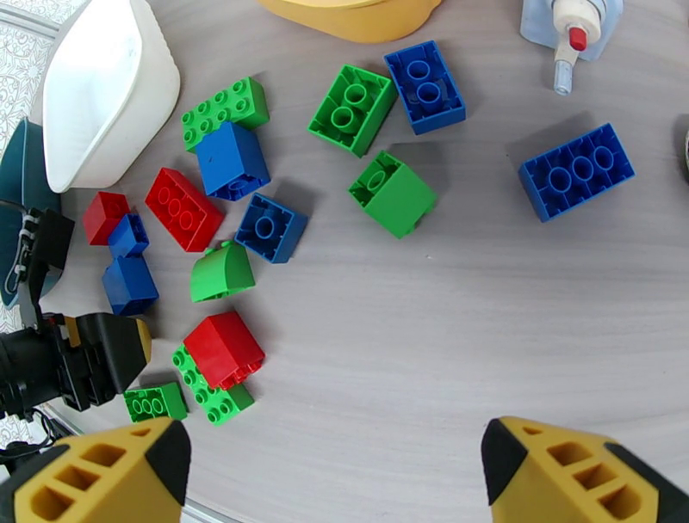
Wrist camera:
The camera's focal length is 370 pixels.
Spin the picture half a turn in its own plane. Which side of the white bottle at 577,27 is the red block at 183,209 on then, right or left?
right

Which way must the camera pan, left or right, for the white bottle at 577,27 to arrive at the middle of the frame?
right

